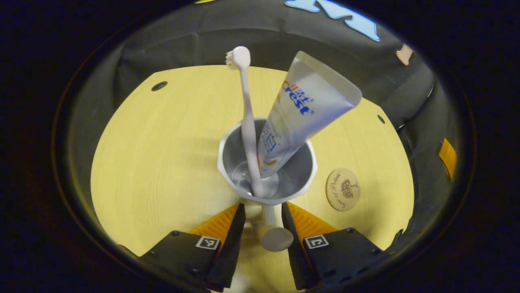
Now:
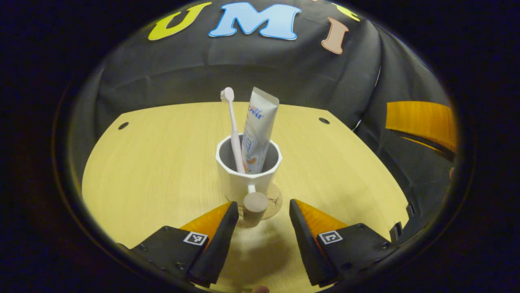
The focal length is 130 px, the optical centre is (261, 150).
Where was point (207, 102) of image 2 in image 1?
[274, 70]
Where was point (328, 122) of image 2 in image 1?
[384, 121]
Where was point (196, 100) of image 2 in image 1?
[260, 66]
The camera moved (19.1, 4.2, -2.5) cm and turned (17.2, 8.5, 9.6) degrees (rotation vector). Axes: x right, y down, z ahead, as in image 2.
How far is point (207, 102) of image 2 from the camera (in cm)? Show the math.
Match in image 1: (274, 70)
Lens distortion: too large to triangulate
Estimated depth: about 53.1 cm
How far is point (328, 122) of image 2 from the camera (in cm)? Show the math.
Match in image 1: (384, 121)
Lens distortion: too large to triangulate
Estimated depth: about 55.2 cm
